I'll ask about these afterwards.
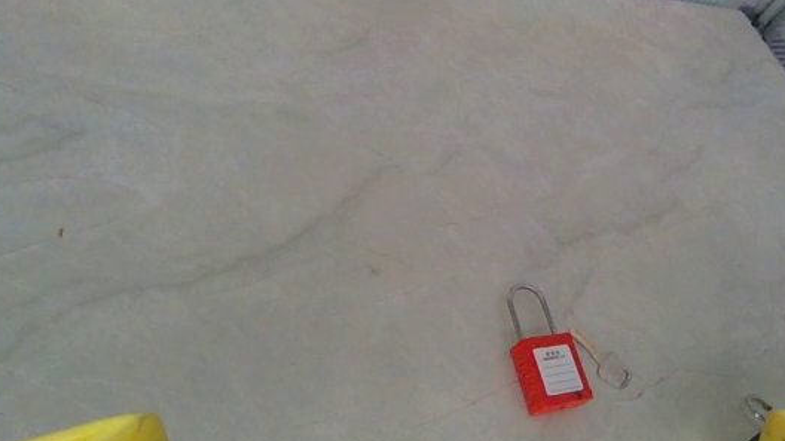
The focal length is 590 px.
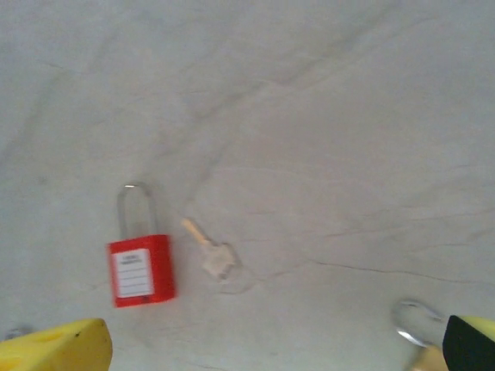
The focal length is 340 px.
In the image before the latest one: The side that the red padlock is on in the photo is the right.
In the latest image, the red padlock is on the left.
